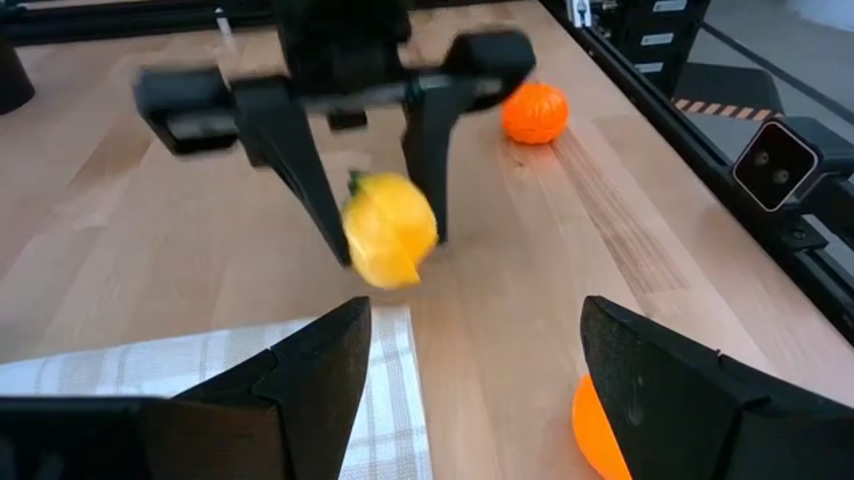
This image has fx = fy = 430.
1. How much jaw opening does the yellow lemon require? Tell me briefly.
I'd put it at 4.2 centimeters.
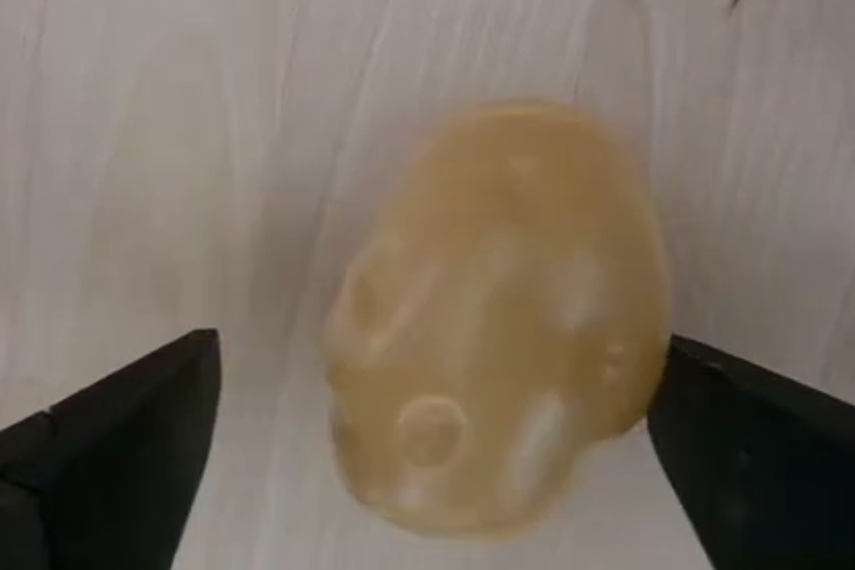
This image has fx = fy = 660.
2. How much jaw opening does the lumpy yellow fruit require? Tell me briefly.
I'd put it at 4.5 centimeters.
